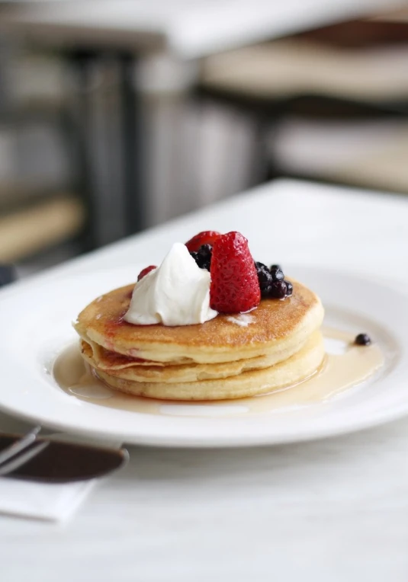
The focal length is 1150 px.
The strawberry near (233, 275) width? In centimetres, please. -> ~2.0 cm.
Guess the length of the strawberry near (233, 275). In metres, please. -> ~0.036 m.
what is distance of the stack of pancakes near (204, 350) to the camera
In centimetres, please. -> ~49.0 cm.
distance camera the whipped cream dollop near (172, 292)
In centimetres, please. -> ~50.8 cm.
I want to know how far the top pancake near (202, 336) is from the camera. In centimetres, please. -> ~49.5 cm.
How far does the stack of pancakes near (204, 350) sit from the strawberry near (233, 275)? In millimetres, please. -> ~39 mm.
